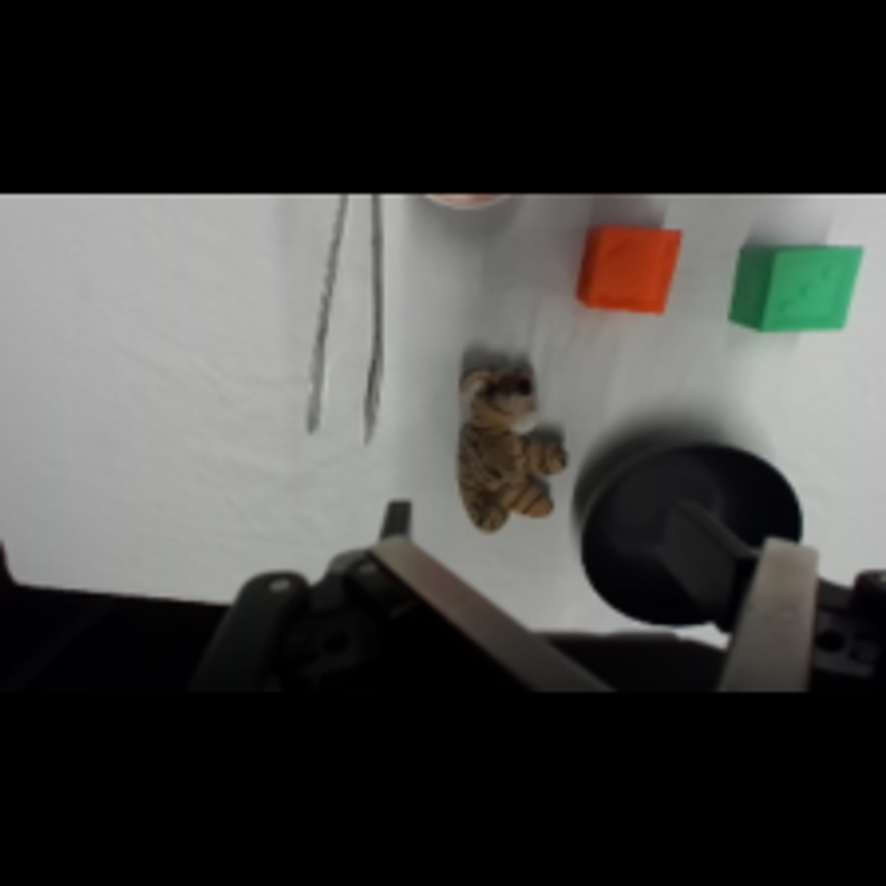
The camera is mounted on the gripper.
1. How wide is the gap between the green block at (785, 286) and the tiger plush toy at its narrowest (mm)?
roughly 154 millimeters
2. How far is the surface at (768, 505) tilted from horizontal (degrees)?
roughly 56°
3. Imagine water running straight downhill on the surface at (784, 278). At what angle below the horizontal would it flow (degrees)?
roughly 1°
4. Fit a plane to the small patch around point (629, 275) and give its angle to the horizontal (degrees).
roughly 0°
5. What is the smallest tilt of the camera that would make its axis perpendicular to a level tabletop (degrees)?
roughly 20°
